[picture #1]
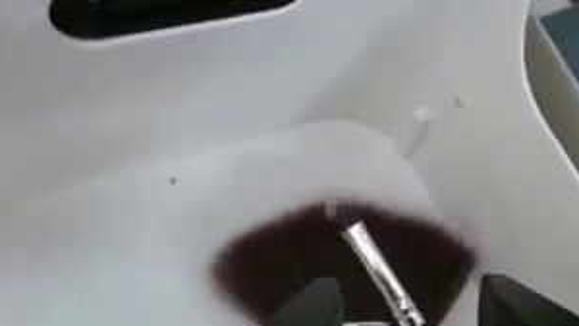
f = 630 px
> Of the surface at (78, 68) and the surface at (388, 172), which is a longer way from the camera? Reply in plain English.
That would be the surface at (388, 172).
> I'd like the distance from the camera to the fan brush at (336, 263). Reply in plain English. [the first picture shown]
Estimated at 16.7 centimetres.
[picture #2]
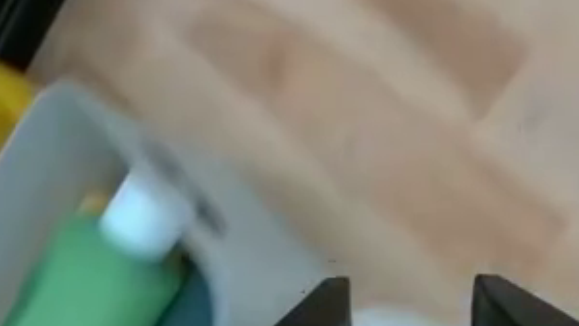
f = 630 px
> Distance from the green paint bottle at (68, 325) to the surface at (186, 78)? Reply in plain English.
It comes to 15.4 centimetres.
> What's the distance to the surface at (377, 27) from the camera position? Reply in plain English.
27.1 centimetres from the camera.
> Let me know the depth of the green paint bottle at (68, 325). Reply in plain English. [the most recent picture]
Somewhere near 22.3 centimetres.
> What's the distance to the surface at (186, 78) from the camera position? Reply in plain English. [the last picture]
33.8 centimetres or so.
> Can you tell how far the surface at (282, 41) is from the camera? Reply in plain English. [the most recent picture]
That's 30.2 centimetres.
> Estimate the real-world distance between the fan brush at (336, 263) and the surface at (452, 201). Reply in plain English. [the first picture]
Around 3.6 centimetres.
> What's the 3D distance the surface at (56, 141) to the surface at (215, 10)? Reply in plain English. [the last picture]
I get 11.5 centimetres.
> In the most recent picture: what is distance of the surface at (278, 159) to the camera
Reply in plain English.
About 28.8 centimetres.
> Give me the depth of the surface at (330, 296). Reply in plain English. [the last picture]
The camera is 9.6 centimetres from the surface at (330, 296).
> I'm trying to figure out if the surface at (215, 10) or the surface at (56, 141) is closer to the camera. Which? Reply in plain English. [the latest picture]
The surface at (56, 141) is the nearer one.
